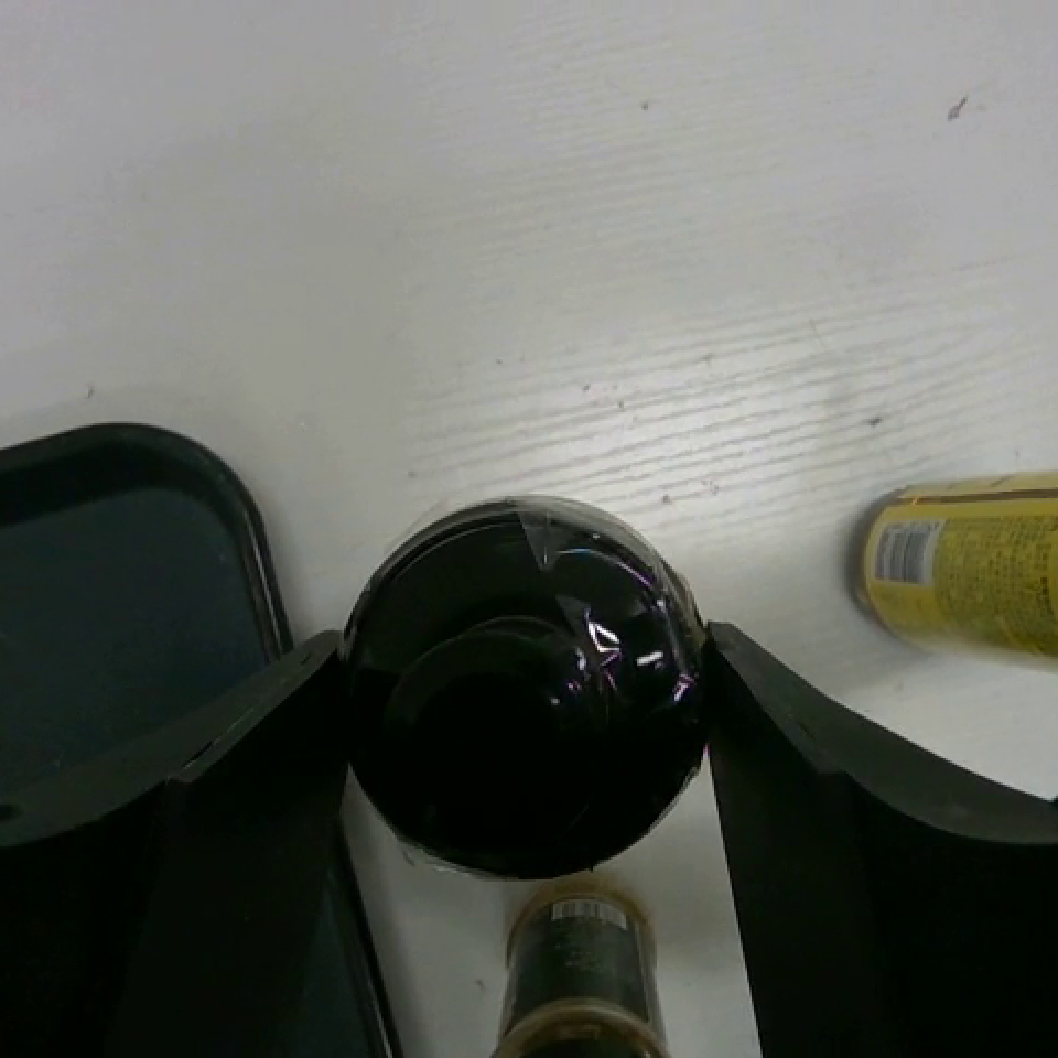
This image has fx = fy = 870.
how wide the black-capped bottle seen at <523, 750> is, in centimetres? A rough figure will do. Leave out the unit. 5
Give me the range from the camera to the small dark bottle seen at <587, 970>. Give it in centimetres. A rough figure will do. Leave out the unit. 18
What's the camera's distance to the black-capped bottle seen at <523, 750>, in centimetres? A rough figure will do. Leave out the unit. 11
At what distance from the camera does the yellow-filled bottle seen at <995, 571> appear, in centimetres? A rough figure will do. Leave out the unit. 16
